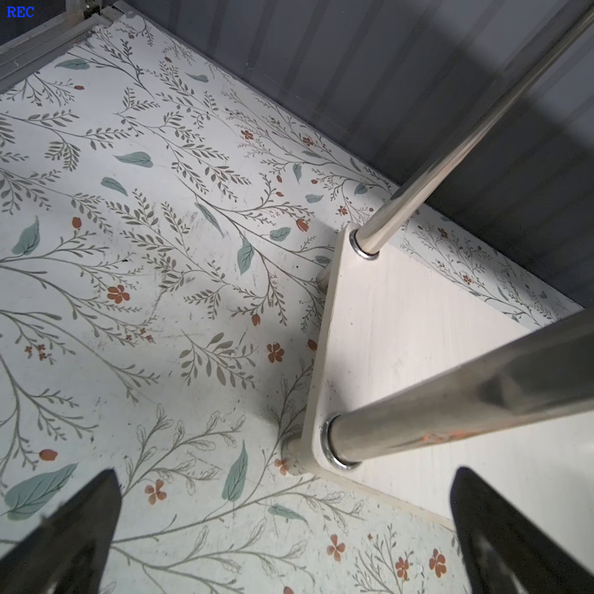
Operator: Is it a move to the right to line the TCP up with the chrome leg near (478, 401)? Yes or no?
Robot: yes
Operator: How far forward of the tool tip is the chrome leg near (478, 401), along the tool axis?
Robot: ~2.7 cm
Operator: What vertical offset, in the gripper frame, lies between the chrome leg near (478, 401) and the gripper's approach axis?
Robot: up: 0.5 cm
